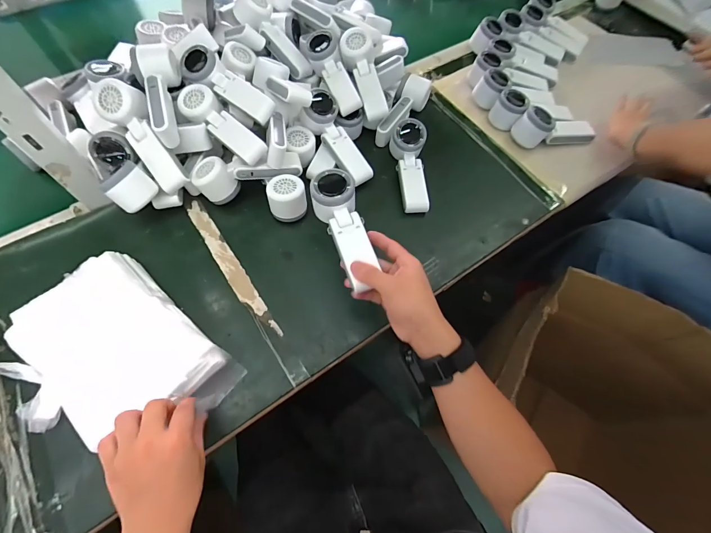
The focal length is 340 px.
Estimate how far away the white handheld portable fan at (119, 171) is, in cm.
49.8
